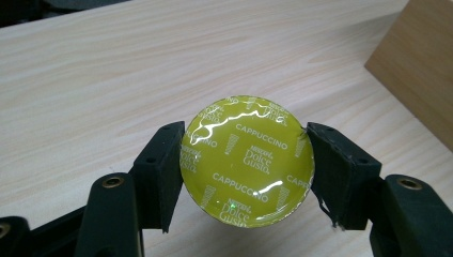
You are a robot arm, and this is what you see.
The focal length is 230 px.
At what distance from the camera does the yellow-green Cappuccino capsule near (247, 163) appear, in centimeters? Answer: 7.7
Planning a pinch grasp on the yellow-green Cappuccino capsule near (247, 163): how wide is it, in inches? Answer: 1.8
